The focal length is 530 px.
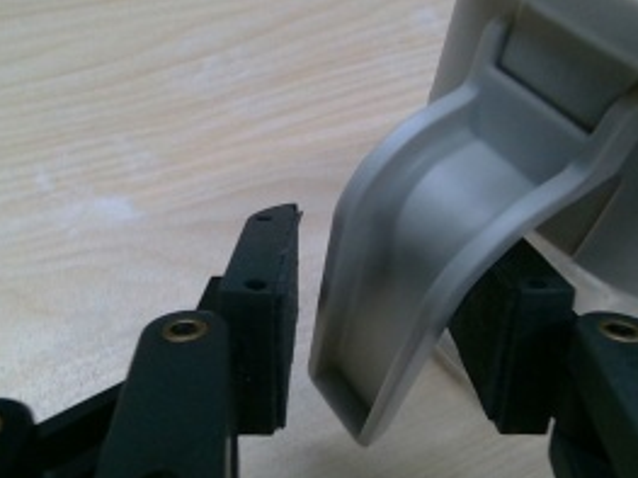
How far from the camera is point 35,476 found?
0.06 meters

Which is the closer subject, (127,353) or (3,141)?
(127,353)

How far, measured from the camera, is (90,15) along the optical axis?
242mm

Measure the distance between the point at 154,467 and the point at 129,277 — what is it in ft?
0.38

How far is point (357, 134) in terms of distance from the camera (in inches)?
7.94

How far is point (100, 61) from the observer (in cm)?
22.3

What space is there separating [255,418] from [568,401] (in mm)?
48

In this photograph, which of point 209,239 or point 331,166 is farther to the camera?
point 331,166

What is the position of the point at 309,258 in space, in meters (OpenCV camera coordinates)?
(-0.003, 0.006, 0.167)

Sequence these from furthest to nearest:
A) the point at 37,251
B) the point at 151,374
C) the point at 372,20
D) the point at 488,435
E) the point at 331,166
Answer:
the point at 372,20 → the point at 331,166 → the point at 37,251 → the point at 488,435 → the point at 151,374

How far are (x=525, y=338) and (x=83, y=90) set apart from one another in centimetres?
19.6

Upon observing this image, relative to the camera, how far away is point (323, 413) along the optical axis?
0.454 ft

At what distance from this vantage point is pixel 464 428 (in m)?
0.14

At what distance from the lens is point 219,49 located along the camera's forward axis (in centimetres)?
23.0

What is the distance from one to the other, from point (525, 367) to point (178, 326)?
0.172 feet

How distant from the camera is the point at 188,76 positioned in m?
0.22

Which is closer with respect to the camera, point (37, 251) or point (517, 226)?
point (517, 226)

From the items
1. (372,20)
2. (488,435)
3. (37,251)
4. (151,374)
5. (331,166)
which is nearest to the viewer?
(151,374)

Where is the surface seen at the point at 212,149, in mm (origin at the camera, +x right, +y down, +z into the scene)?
(-39, -33, 194)

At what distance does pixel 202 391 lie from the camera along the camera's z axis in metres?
0.06

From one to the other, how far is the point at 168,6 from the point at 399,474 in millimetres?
225

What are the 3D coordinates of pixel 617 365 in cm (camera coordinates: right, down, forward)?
(3.8, 1.6, 6.5)

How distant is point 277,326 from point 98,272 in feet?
0.33
